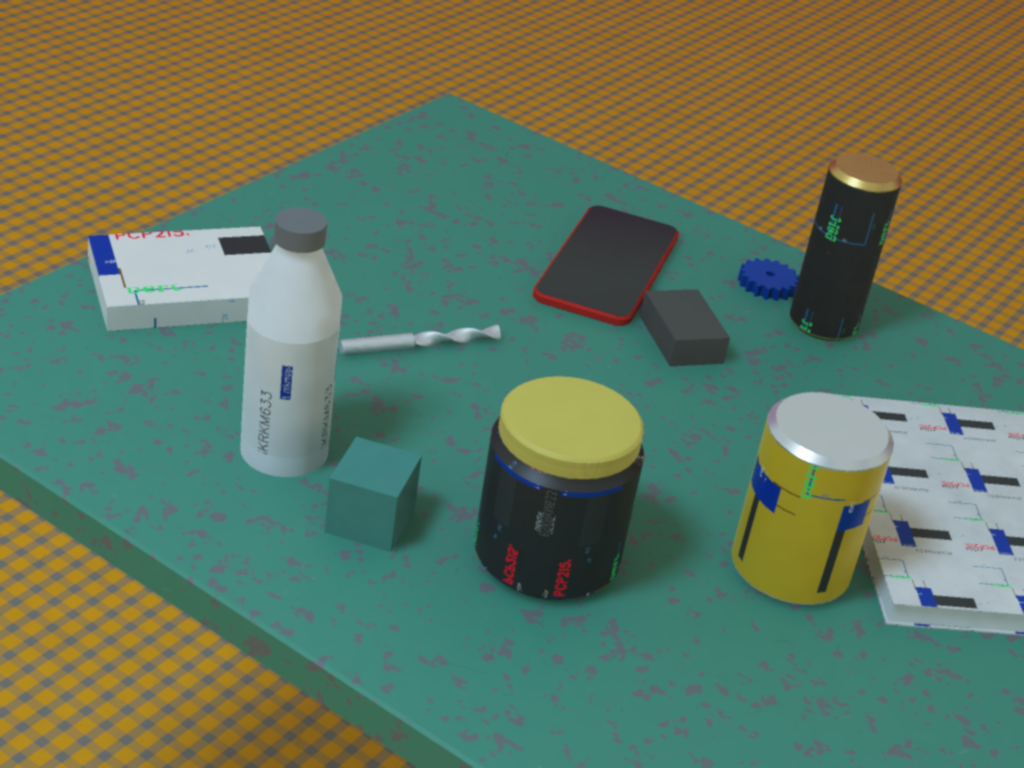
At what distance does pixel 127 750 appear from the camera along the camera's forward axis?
165.8cm

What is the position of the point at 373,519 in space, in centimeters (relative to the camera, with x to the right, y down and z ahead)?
(-8.1, 8.0, 99.5)

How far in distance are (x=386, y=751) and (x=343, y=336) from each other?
2.147 ft

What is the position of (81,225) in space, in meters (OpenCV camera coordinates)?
(-0.623, -0.229, 2.450)

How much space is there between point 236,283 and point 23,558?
803 millimetres

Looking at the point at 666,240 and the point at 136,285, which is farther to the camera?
the point at 666,240

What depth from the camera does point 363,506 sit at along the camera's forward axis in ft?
3.254

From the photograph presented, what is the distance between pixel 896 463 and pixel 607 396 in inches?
9.71

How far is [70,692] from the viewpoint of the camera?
1.710 meters

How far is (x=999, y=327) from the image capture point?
2.565m

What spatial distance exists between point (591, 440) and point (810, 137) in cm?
219.4

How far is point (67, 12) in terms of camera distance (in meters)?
3.042

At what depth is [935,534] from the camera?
41.84 inches

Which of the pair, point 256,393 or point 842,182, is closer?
point 256,393

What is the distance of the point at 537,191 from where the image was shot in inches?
55.17

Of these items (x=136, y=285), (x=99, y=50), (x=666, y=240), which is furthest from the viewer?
(x=99, y=50)

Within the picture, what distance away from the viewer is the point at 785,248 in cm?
137.8
